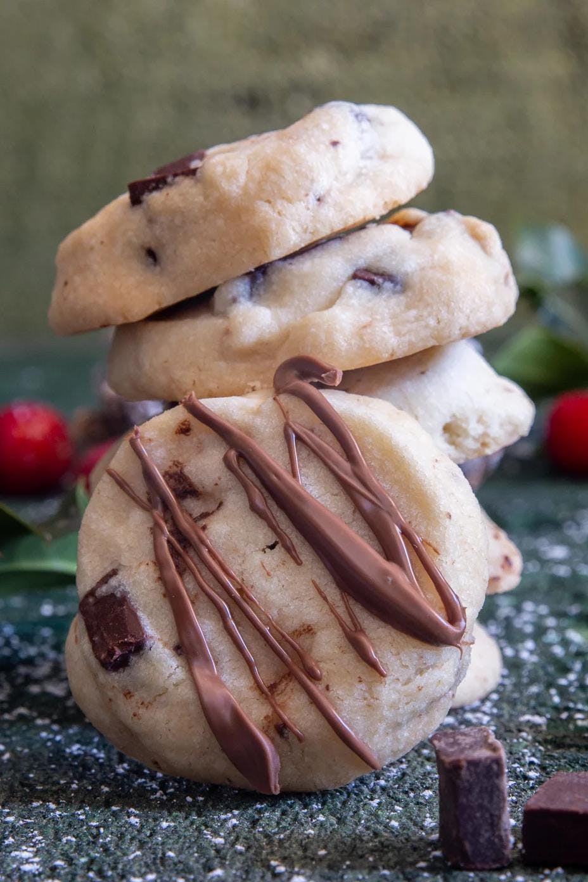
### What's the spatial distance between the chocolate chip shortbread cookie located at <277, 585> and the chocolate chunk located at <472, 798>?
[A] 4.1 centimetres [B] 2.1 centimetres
[A]

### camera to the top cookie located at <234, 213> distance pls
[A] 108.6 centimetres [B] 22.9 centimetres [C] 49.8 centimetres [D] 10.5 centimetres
[B]

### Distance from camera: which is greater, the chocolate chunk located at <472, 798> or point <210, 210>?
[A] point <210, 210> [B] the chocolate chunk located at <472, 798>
[A]

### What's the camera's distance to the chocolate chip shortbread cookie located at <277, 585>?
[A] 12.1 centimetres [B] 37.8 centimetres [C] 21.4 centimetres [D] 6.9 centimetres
[C]

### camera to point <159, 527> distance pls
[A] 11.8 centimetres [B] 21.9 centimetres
[B]

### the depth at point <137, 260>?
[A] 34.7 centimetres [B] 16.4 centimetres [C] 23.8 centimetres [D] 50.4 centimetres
[C]

